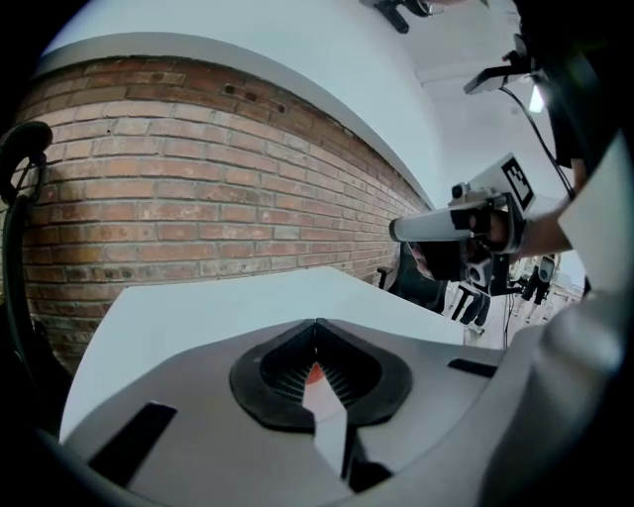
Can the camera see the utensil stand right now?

nope

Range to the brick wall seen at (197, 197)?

337 mm

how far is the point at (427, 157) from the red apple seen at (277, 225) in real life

This photo doesn't show any red apple.

